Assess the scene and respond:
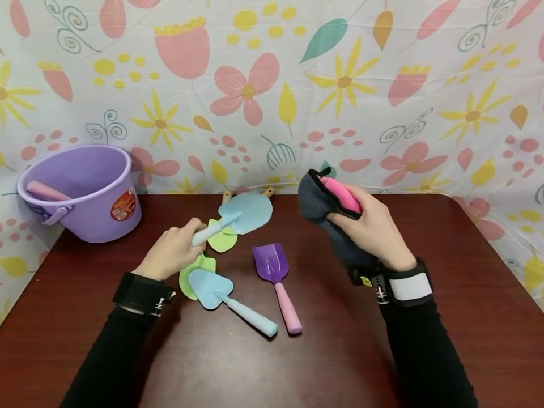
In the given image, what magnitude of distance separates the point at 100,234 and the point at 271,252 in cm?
37.1

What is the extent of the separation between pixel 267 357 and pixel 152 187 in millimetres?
522

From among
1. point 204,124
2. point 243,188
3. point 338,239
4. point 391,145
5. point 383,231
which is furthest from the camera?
point 243,188

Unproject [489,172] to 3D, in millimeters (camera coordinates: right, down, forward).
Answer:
(501, -81, 665)

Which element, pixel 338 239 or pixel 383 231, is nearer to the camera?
pixel 383 231

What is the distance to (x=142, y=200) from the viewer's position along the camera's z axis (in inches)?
27.93

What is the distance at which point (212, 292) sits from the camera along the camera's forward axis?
0.513m

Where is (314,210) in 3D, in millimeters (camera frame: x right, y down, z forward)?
(67, 11, 437)

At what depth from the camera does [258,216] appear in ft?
1.490

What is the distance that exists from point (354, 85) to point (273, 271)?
1.371 ft

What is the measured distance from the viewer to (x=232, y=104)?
0.516 m

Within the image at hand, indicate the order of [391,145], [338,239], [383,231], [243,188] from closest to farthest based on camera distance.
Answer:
[383,231] → [338,239] → [391,145] → [243,188]

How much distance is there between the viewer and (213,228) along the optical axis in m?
0.463

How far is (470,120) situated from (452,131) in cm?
3.5

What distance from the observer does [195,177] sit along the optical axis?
0.676 m

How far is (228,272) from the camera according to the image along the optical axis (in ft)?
1.868

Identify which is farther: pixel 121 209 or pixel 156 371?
pixel 121 209

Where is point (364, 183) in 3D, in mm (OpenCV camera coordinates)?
(236, -57, 711)

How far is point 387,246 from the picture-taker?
1.244 feet

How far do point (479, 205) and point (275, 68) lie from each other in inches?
23.97

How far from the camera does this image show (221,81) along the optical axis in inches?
18.80

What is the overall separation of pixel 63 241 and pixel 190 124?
0.427 meters

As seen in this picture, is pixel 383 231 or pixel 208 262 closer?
pixel 383 231
